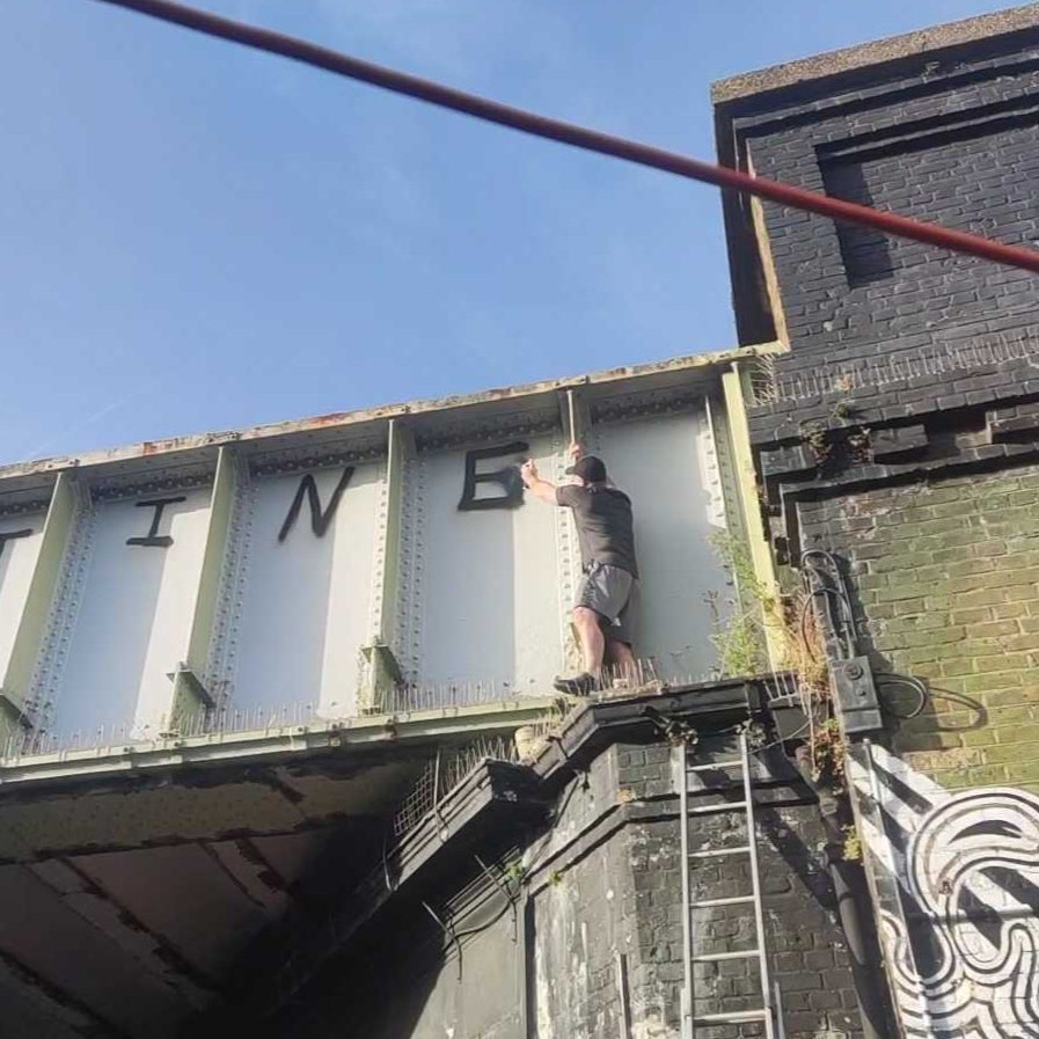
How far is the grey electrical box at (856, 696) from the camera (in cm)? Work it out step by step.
Edges: (849, 657), (861, 736)
Real size ~ 40.7 cm
Apparent size = sqrt((861 - 849)**2 + (736 - 657)**2) = 80 px
Focal length ~ 1260 px
Depth = focal length * real size / apparent size = 1260 * 40.7 / 80 = 641.0 cm
